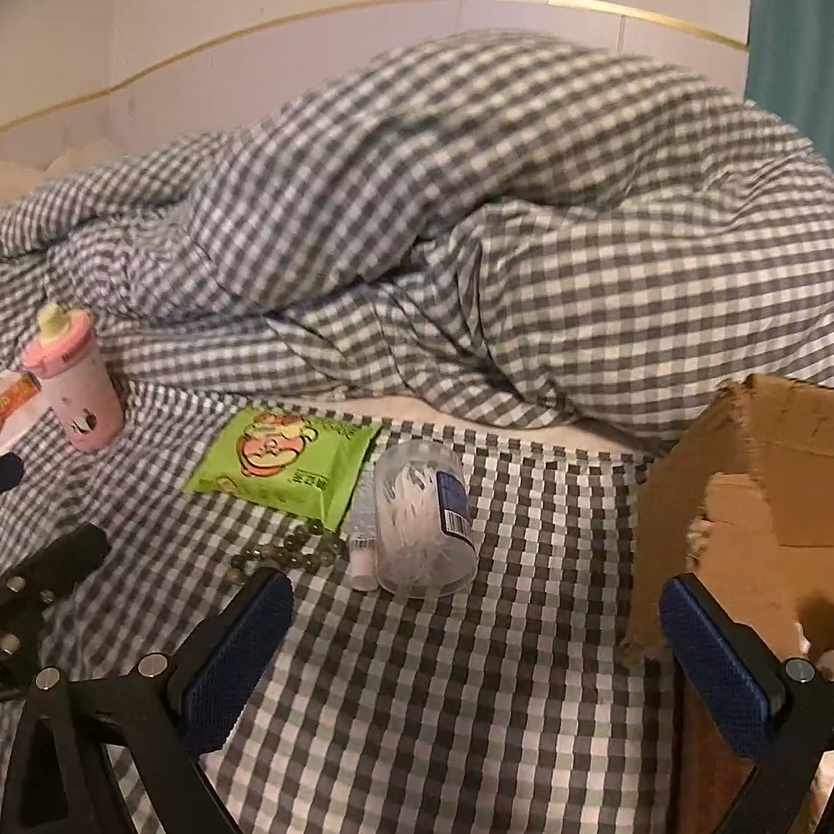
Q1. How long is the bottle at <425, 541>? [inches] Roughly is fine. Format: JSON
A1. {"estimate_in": 4}

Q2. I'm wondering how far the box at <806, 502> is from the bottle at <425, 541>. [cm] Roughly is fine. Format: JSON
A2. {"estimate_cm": 26}

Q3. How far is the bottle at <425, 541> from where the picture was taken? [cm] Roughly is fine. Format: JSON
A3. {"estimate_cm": 26}

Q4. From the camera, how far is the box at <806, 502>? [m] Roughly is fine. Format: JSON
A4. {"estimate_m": 0.24}

